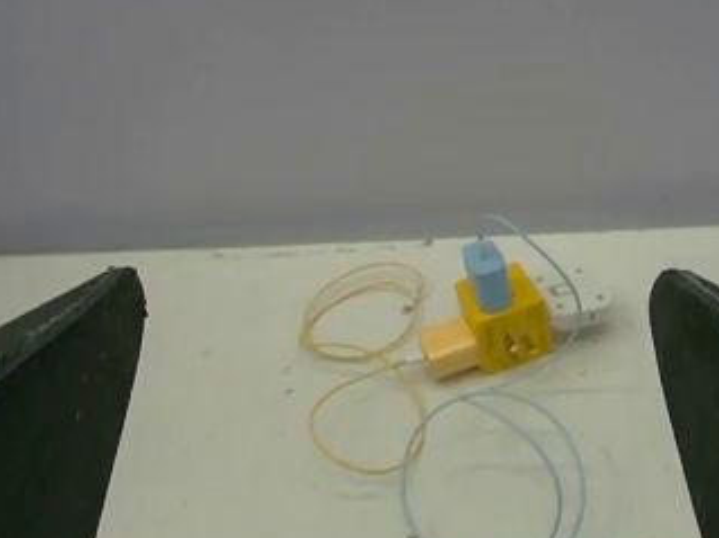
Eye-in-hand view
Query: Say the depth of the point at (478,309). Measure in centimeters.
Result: 71.5 centimeters
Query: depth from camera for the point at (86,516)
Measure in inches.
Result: 5.1 inches
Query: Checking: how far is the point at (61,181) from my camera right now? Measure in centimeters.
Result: 102.2 centimeters
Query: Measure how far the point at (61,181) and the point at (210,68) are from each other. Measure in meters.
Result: 0.261 meters
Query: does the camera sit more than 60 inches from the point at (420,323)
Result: No
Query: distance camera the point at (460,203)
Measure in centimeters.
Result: 90.7 centimeters
